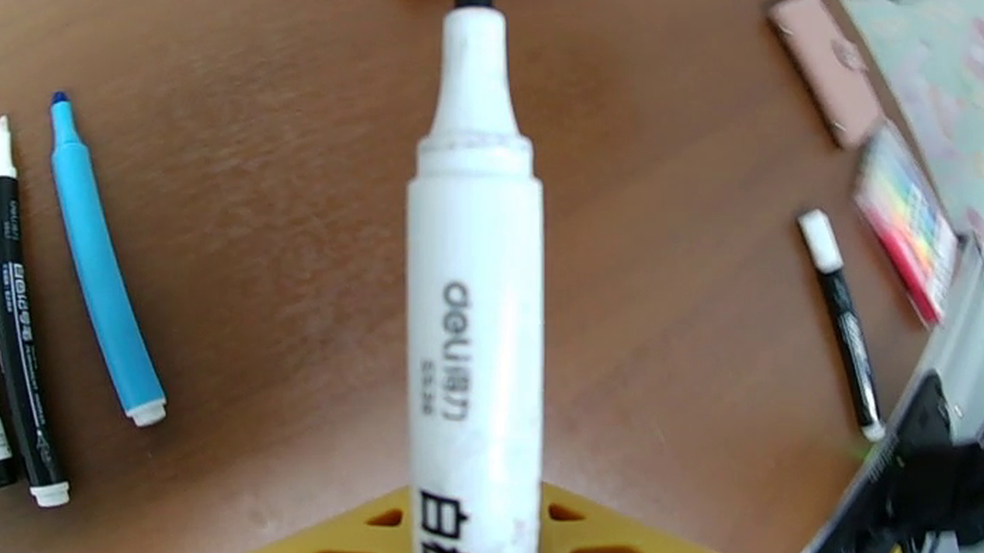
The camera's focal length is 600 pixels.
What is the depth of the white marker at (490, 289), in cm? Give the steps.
Real size ~ 1.3 cm
Edge pixels: (407, 289), (542, 289)
Apparent size = 542 - 407 = 135 px
Distance = focal length * real size / apparent size = 600 * 1.3 / 135 = 5.8 cm
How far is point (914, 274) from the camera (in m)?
0.325
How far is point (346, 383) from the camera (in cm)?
19.1
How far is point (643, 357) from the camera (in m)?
0.237
